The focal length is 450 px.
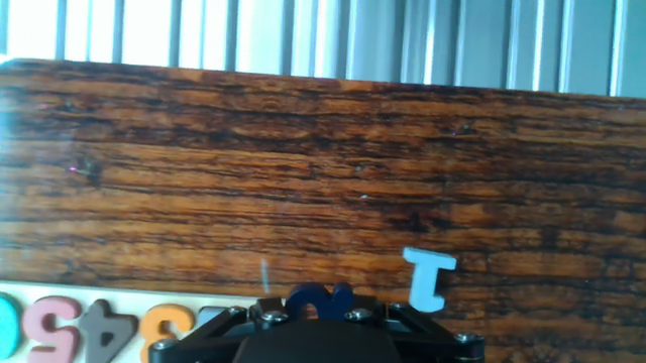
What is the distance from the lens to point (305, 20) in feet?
1.084

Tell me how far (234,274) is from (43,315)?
5.09 inches

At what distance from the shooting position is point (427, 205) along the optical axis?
1.100 feet

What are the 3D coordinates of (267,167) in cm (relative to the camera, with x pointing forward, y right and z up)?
(33.1, -4.2, 0.7)

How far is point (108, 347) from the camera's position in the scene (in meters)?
0.313

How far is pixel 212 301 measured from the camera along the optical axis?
0.324 meters

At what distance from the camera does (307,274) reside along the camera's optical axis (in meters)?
0.333

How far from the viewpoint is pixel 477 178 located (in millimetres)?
336

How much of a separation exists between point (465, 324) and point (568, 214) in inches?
4.39

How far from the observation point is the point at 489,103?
1.100 feet

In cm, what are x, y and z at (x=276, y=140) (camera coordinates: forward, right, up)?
(33.1, -3.6, 2.7)

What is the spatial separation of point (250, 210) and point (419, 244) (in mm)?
126

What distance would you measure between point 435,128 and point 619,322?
201 millimetres

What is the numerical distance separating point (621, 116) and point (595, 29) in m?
0.067

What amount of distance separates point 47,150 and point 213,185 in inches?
4.66

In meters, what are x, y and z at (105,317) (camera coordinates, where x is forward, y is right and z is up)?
(0.312, -0.150, -0.095)

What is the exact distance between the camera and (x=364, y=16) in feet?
1.089

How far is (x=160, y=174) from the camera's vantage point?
0.328m
